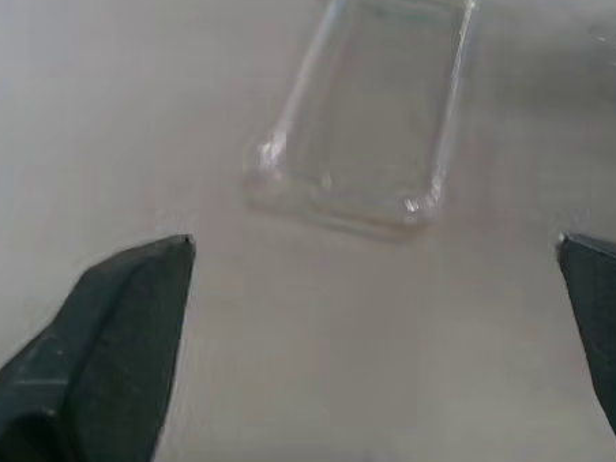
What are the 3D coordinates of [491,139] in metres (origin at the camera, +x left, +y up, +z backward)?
(-0.065, 0.032, -0.188)

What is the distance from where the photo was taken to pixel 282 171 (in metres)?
0.18

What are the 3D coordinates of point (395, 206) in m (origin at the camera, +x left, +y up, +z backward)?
(-0.029, 0.008, -0.174)

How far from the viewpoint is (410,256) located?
0.16m

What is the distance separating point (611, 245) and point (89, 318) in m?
0.08

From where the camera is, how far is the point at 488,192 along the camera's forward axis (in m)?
0.18

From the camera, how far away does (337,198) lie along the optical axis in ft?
0.58

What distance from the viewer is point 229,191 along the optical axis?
0.577 feet

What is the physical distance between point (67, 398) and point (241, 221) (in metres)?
0.11

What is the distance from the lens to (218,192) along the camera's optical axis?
0.575 ft

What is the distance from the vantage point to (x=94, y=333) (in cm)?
6.4

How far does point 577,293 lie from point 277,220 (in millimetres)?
98

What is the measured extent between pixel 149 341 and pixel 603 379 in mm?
70

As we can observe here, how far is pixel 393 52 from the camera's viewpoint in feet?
0.69

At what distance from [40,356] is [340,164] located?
13.3cm

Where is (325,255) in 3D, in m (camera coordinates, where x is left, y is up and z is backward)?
(-0.005, -0.008, -0.164)

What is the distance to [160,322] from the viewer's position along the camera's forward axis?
0.277ft
